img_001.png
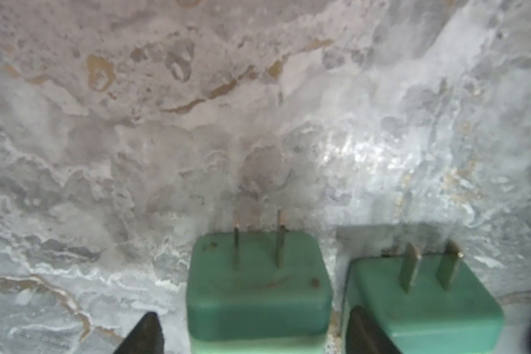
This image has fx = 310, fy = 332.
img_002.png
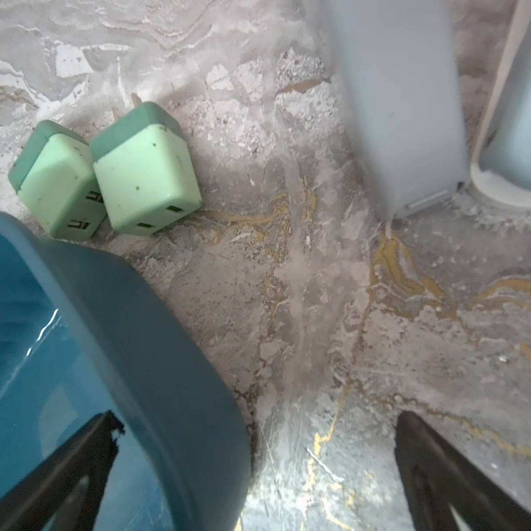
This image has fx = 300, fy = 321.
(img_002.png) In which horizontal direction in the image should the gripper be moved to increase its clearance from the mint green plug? right
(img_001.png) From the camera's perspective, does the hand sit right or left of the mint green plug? left
